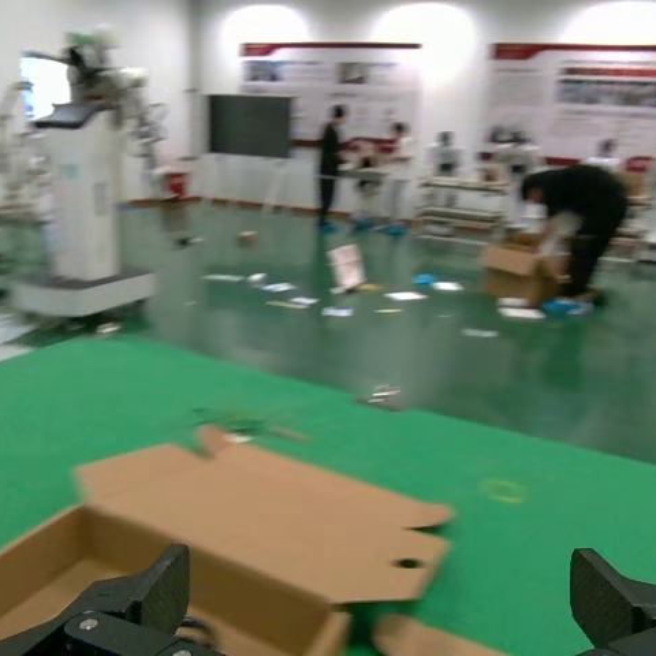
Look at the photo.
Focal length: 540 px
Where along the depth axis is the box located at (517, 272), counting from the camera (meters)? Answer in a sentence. The image puts the box located at (517, 272) at a depth of 4.14 m.
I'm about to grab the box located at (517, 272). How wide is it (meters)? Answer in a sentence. Width-wise, the box located at (517, 272) comes in at 0.39 m.
